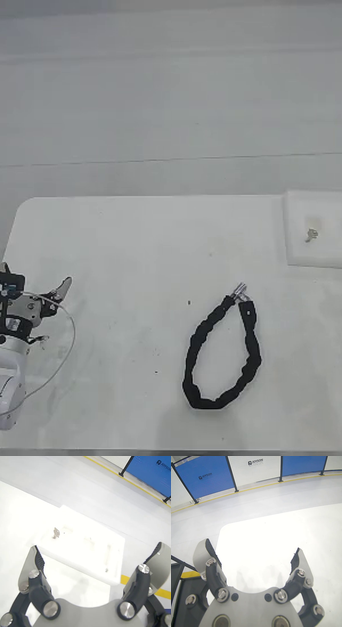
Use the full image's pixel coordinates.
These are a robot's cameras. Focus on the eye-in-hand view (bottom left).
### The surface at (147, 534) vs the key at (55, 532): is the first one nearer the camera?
no

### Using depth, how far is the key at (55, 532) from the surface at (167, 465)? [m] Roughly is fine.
I'd say 2.91 meters.

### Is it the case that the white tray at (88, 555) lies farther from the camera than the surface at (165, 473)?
no

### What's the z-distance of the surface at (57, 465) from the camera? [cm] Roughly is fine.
It's about 170 centimeters away.

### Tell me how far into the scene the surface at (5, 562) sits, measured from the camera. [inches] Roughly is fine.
The camera is 11 inches from the surface at (5, 562).

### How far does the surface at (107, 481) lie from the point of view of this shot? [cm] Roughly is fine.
The surface at (107, 481) sits about 197 centimeters away.

